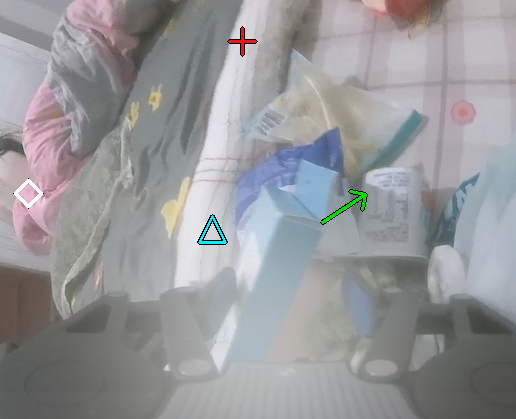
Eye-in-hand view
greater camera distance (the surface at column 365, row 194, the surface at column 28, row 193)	the surface at column 28, row 193
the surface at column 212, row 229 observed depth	29.1 centimeters
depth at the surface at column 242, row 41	33.0 centimeters
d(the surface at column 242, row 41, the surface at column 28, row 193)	97.8 centimeters
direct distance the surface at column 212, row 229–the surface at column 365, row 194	14.7 centimeters
